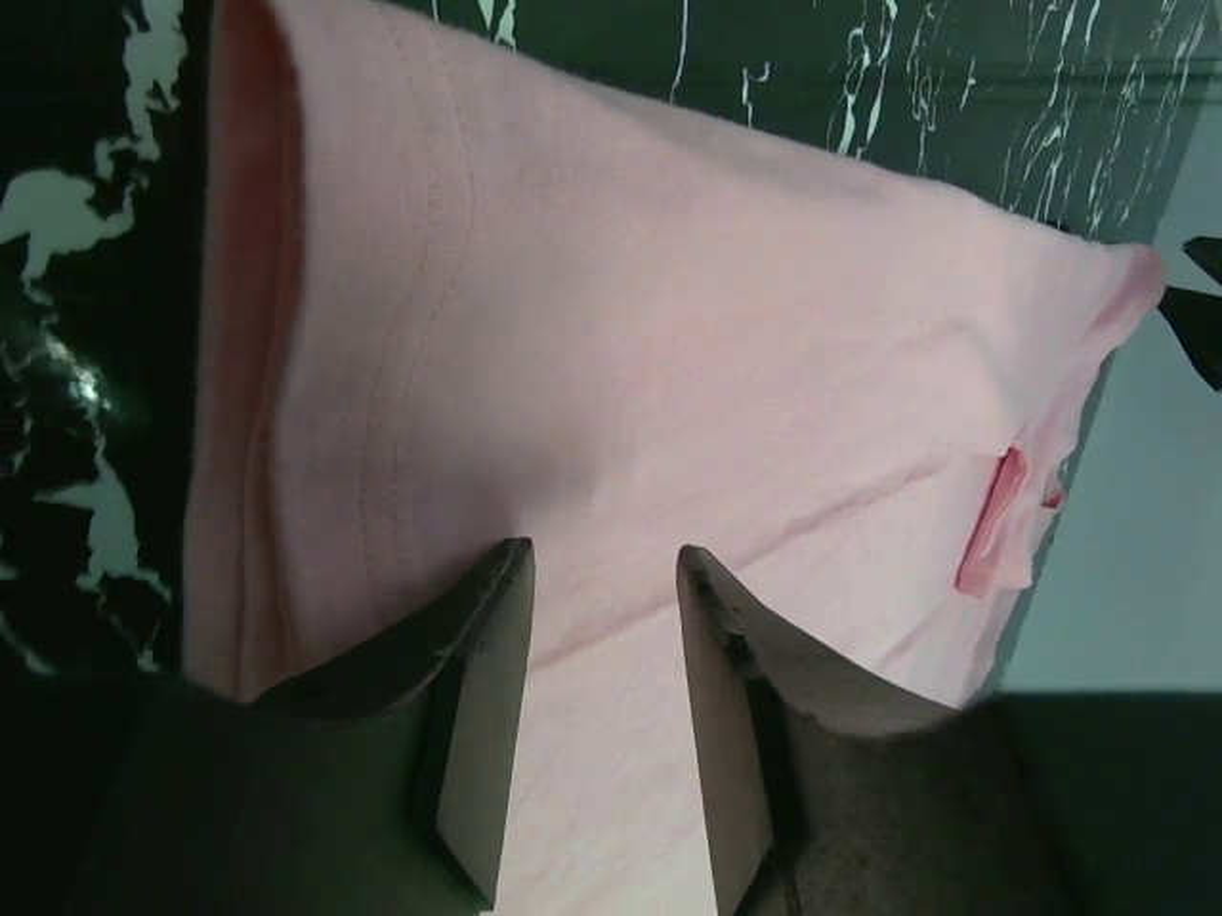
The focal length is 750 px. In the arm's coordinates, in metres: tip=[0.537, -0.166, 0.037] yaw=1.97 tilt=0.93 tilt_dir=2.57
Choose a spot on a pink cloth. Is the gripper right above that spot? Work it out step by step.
Pink cloth: pixel (600, 323)
Where the gripper would land: (542, 532)
Error right in the picture ≈ 0.015 m
Error up in the picture ≈ 0.044 m
Picture right, in the arm's axes = (cos(yaw), sin(yaw)) = (cos(1.97), sin(1.97)) = (-0.389, 0.921)
Picture up, in the arm's axes = (-sin(yaw), cos(yaw)) = (-0.921, -0.389)
Move = error right · picture right + error up · picture up = 0.015 · (-0.389, 0.921) + 0.044 · (-0.921, -0.389) = (-0.046, -0.003) m
New position = tip + move = (0.537, -0.166) + (-0.046, -0.003) = (0.491, -0.169) m
Length of the move = √((-0.046)² + (-0.003)²) = 0.046 m
Lined up (within 0.02 m)? 0.046 ≥ 0.02, so no
